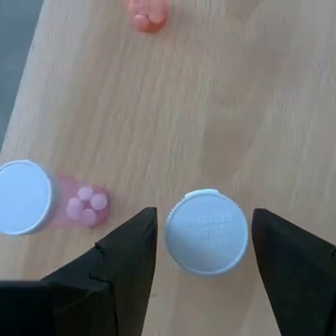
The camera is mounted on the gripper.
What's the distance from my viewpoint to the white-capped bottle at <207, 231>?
91 mm
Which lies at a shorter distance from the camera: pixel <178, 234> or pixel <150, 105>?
pixel <178, 234>
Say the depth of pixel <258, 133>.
156 mm
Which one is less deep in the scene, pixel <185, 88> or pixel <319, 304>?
pixel <319, 304>
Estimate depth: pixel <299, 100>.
155 mm
